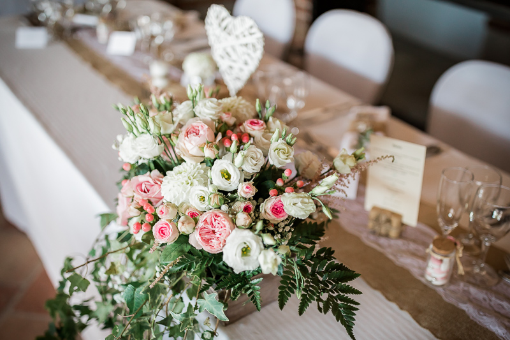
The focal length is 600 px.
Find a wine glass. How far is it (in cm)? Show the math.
Position in the image: (477, 182)
Endpoints: (466, 254), (486, 165)
Size in pixels = √((486 - 466)² + (254 - 165)²) = 91 px
Real size ≈ 14.7 cm
Depth = focal length · real size / size in pixels = 600 · 14.7 / 91 = 96.9 cm
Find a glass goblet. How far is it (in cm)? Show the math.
Position in the image: (452, 196)
Endpoints: (444, 235), (459, 167)
Size in pixels = √((459 - 444)² + (235 - 167)²) = 70 px
Real size ≈ 10.6 cm
Depth = focal length · real size / size in pixels = 600 · 10.6 / 70 = 90.9 cm
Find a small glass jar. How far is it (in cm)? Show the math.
Position in the image: (440, 261)
Endpoints: (435, 285), (445, 238)
Size in pixels = √((445 - 435)² + (285 - 238)²) = 48 px
Real size ≈ 7.2 cm
Depth = focal length · real size / size in pixels = 600 · 7.2 / 48 = 90.0 cm
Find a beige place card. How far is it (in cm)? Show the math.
Position in the image: (396, 177)
Endpoints: (393, 138), (403, 222)
Size in pixels = √((403 - 393)² + (222 - 138)²) = 85 px
Real size ≈ 13.6 cm
Depth = focal length · real size / size in pixels = 600 · 13.6 / 85 = 96.0 cm
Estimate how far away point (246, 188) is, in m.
0.731
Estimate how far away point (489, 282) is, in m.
0.921
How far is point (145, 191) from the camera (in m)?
0.795
